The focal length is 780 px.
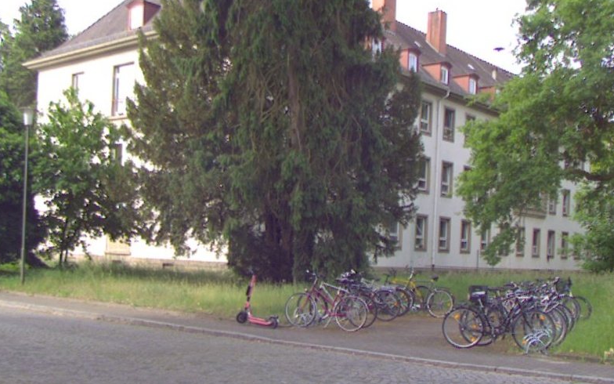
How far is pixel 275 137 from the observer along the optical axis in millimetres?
21767

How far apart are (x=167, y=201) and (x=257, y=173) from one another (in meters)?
4.23

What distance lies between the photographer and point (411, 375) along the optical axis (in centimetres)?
961

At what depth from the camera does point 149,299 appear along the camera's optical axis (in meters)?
19.3

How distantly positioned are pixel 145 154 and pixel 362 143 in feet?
21.9

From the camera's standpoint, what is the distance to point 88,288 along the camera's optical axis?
70.1ft

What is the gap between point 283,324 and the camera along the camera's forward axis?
15915 mm

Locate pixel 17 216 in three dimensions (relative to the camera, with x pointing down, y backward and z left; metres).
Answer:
(0.80, -26.33, 10.04)

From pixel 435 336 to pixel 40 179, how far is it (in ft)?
52.0

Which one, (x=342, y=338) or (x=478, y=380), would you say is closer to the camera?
(x=478, y=380)

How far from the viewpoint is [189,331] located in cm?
1445

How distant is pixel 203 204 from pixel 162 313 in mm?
5376

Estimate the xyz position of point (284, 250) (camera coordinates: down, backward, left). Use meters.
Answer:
(1.80, -24.99, 0.75)

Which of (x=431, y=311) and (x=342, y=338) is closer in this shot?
(x=342, y=338)

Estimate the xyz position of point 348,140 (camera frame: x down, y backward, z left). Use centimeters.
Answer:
(-143, -2322, -117)

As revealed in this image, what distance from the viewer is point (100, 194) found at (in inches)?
1181

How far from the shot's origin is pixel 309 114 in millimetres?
24933

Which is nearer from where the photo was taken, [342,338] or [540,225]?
[342,338]

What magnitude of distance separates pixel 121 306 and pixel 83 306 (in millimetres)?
957

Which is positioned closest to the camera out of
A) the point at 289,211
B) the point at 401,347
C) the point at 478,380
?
the point at 478,380

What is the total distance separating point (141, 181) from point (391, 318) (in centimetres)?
925

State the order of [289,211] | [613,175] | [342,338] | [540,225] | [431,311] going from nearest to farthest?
[342,338] → [431,311] → [289,211] → [613,175] → [540,225]

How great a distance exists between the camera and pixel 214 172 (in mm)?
21401
